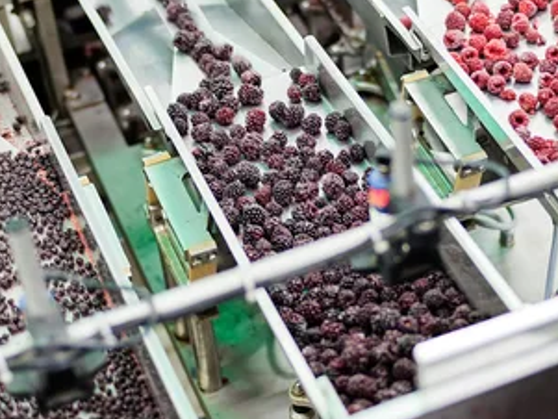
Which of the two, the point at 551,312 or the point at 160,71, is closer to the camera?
the point at 551,312

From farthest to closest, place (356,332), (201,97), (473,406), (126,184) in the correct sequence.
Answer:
1. (126,184)
2. (201,97)
3. (356,332)
4. (473,406)

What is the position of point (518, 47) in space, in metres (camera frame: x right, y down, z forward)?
(0.59, -0.40, 3.09)

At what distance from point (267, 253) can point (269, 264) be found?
960 millimetres

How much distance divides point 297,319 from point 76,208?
63 centimetres

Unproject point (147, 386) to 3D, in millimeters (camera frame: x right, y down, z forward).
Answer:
(-252, 339, 2454)

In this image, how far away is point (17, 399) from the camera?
8.24 feet

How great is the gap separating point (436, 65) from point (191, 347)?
0.94 m

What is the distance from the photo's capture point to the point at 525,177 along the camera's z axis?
1779 millimetres

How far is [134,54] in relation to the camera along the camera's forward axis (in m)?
3.32

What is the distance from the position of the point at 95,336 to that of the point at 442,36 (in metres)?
1.67

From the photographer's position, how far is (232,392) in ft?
9.87

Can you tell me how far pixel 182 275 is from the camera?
2.98 m

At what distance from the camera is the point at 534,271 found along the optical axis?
3.06 metres

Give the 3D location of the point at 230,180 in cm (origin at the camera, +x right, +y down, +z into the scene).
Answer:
(-11, -6, 285)

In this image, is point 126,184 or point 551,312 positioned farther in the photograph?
point 126,184

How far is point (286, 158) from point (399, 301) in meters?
0.52

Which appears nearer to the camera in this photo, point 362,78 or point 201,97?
point 201,97

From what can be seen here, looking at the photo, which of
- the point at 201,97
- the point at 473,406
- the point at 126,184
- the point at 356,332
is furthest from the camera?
the point at 126,184

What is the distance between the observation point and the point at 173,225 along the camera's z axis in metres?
2.87

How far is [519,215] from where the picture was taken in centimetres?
322

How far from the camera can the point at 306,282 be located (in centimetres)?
262

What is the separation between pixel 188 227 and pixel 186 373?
1.44 ft
